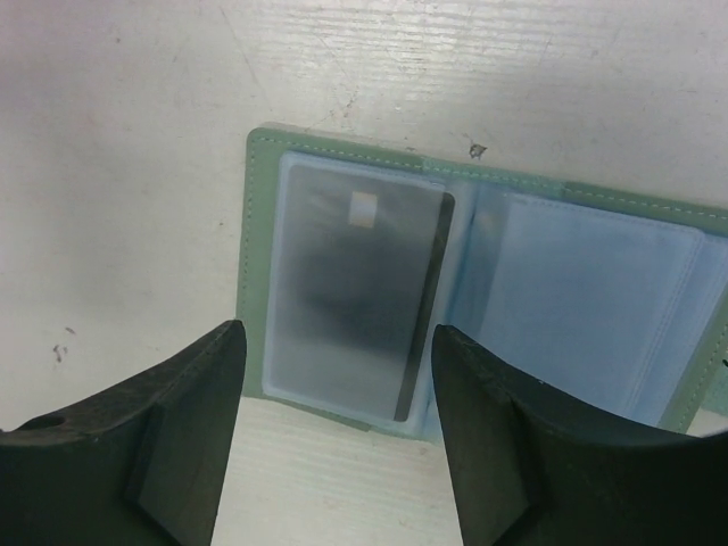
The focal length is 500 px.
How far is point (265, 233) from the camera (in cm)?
17.7
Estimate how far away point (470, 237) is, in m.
0.158
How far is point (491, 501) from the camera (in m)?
0.089
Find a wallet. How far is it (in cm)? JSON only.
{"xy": [593, 278], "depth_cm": 15.2}
